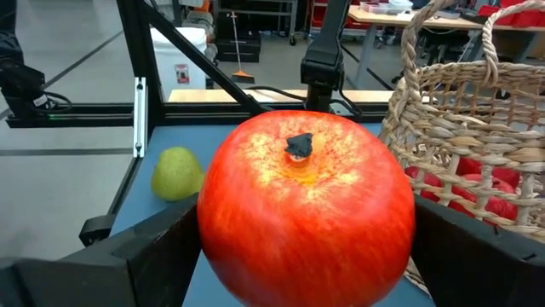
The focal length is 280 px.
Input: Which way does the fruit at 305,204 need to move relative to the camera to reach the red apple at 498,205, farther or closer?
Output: Farther.
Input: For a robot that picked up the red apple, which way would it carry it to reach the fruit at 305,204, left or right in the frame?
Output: Left.
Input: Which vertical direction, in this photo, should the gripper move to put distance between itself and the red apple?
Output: Up.
